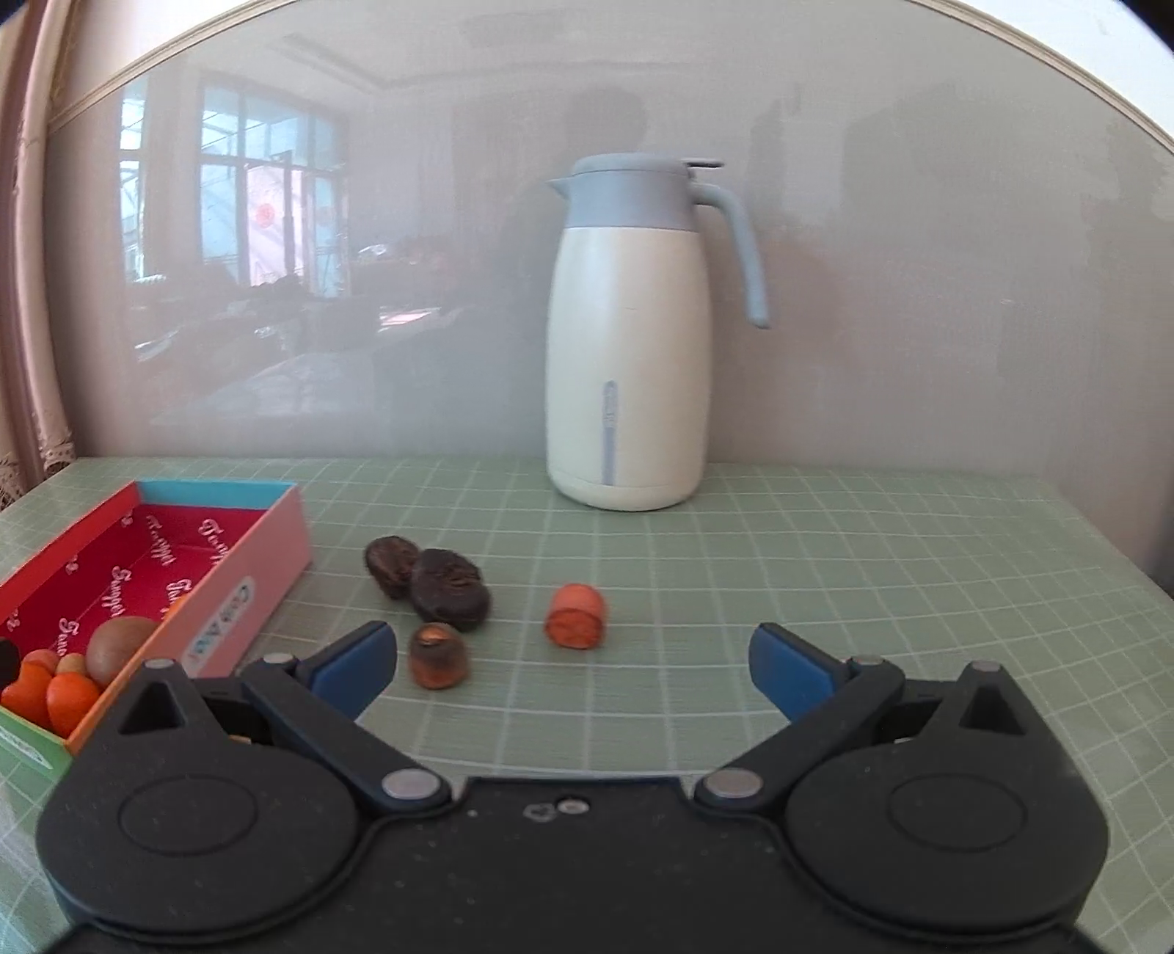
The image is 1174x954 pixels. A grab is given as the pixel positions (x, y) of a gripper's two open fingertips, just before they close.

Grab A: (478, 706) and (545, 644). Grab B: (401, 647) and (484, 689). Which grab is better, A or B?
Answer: B

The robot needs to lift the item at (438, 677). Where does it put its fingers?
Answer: [[391, 677], [489, 659]]

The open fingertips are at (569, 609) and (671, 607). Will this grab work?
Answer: No

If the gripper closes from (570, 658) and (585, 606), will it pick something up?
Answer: Yes

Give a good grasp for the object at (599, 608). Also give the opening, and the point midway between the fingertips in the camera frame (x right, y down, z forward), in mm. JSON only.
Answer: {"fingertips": [[513, 648], [638, 621]], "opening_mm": 69, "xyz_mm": [1, 71, 278]}

